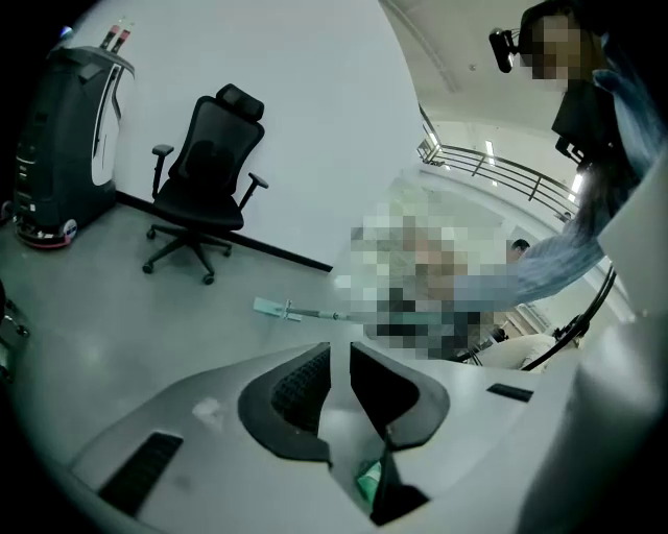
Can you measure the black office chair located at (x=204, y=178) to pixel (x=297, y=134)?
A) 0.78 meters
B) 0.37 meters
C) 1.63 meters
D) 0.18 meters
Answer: A
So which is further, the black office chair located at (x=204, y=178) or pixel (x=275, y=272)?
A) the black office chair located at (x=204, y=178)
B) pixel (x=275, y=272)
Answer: B
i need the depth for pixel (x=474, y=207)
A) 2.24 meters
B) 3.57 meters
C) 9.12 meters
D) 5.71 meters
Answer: A
